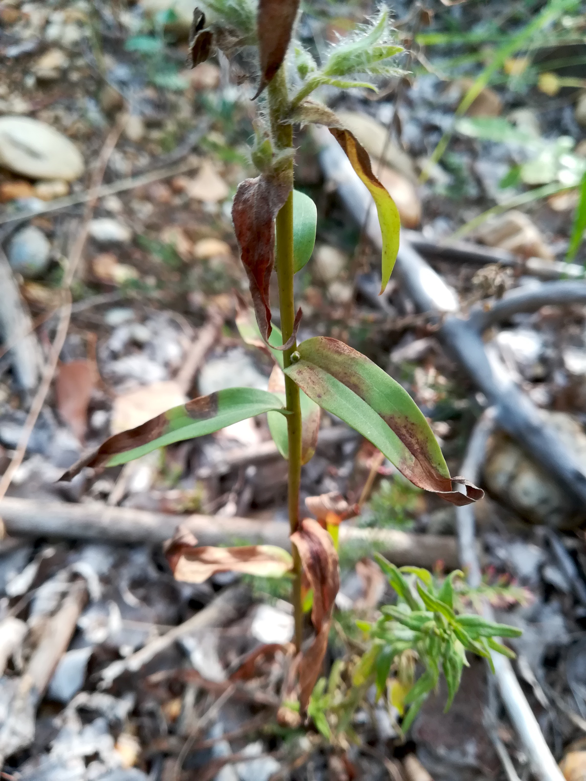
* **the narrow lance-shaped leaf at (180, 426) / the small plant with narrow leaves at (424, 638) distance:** 10.0 cm
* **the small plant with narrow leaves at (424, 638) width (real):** 5.0 cm
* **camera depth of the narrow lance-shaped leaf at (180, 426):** 15.7 cm
